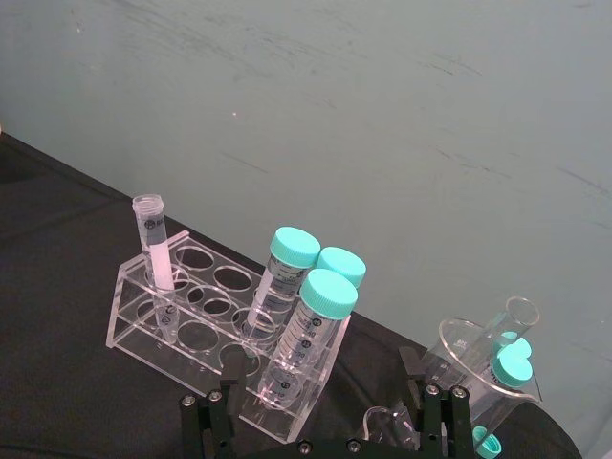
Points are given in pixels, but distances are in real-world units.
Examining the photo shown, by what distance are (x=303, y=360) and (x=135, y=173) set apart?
2.519 ft

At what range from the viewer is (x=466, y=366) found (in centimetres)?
25.3

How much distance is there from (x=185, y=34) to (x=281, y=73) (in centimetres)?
21.1

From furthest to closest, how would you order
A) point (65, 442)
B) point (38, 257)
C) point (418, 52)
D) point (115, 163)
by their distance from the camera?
point (115, 163)
point (418, 52)
point (38, 257)
point (65, 442)

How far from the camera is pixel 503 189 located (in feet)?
2.162

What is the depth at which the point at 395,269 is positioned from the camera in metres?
0.785

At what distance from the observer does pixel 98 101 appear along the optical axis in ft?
2.729

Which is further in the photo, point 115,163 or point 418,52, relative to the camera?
point 115,163

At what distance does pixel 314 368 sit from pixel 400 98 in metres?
0.546

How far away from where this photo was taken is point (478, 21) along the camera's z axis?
58.8 centimetres

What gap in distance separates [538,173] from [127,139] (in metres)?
0.833

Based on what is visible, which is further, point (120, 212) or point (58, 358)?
point (120, 212)

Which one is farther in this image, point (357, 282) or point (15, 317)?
point (15, 317)

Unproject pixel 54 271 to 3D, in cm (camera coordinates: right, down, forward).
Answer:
(-22.8, 3.7, 34.1)

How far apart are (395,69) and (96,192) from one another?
1.672 feet

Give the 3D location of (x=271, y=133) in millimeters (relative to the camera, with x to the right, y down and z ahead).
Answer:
(-67, -194, 755)

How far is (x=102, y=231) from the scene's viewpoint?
40.8cm

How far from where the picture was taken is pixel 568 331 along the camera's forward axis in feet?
2.330

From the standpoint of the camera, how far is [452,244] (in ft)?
2.373

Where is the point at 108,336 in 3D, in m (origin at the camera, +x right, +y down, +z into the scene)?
(-0.155, 0.084, 0.295)

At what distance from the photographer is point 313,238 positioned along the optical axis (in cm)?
27.2

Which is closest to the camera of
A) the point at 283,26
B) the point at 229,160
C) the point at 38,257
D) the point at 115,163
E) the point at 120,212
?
the point at 38,257

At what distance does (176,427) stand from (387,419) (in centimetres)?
16.9
